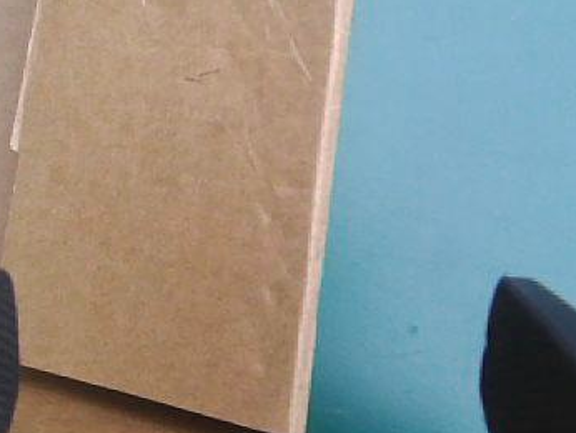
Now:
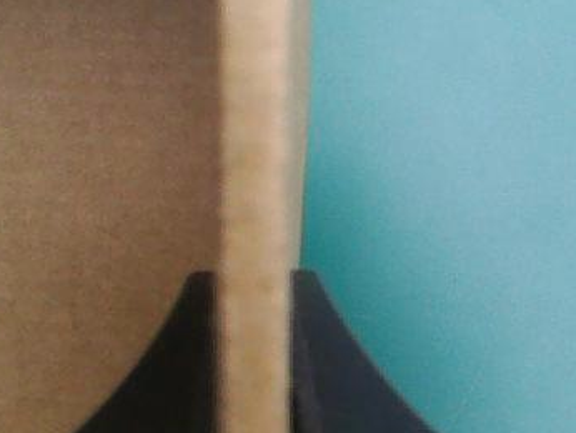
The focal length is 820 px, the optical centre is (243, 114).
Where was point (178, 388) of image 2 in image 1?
on the gripper
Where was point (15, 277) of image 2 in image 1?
out of view
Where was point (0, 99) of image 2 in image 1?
out of view
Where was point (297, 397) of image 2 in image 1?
on the gripper
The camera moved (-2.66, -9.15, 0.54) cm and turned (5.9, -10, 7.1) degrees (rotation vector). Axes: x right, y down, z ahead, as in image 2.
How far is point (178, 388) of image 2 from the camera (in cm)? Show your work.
In image 1: it moves with the camera, so can't triangulate
Depth by eye ≈ 8.6 cm
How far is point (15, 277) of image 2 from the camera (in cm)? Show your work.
In image 1: out of view, so can't triangulate
Depth by eye ≈ 16.6 cm
